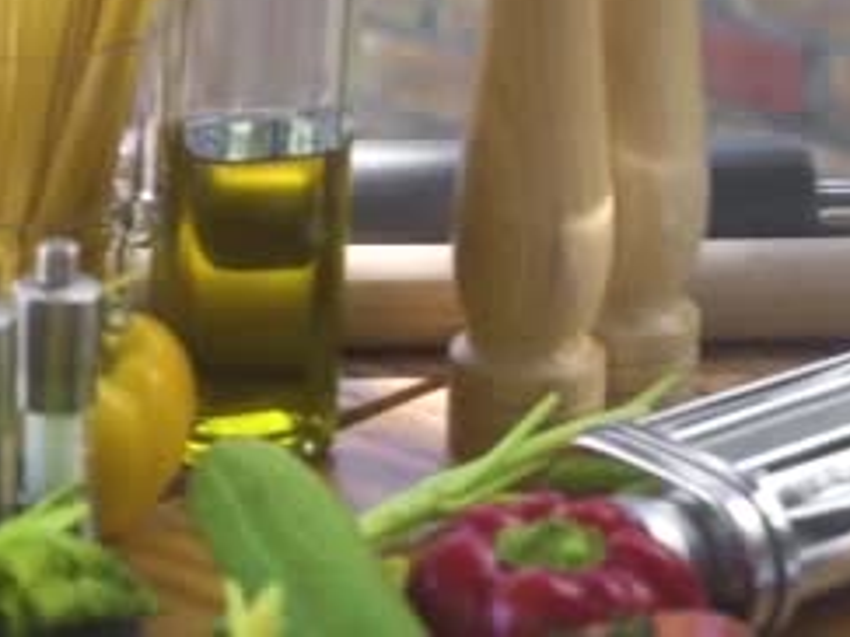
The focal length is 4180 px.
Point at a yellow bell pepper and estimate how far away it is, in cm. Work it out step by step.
Pixel: (131, 421)
Endpoints: (99, 533), (166, 330)
Size in pixels = √((166 - 99)² + (533 - 330)²) = 214 px
Actual size ≈ 7.2 cm
Distance = focal length · actual size / size in pixels = 4180 · 7.2 / 214 = 140.6 cm
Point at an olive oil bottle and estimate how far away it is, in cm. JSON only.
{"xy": [264, 82], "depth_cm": 148.9}
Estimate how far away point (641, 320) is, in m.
1.514
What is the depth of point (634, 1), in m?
1.490
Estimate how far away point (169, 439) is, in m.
1.416
